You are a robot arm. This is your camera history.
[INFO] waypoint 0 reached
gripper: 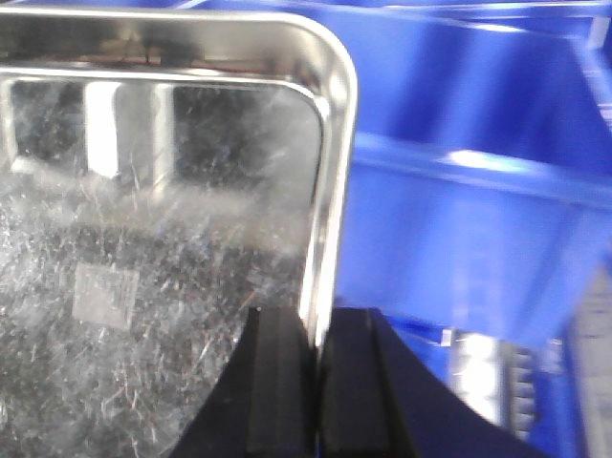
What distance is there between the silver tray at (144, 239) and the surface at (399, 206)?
21.0 centimetres
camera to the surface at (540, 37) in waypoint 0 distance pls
55.8 centimetres
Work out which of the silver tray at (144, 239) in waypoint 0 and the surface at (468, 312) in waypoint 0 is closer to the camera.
The silver tray at (144, 239) in waypoint 0
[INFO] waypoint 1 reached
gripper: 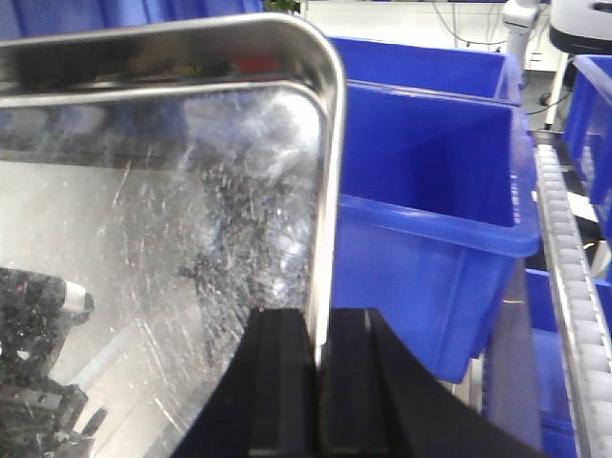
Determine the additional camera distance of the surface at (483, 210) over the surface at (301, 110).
36.2 centimetres
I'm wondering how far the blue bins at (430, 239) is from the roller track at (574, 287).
33.4 centimetres
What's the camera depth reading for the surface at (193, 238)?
16.9 centimetres
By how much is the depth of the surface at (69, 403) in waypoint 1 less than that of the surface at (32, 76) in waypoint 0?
4.4 centimetres
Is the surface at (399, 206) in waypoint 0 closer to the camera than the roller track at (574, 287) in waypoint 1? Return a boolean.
True
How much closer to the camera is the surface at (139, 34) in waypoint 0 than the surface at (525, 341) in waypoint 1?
24.2 centimetres
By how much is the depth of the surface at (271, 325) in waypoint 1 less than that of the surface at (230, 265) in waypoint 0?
6.9 centimetres
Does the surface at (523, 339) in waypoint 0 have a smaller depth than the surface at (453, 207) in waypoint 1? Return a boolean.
True
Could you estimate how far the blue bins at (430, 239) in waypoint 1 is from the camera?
35.0 centimetres
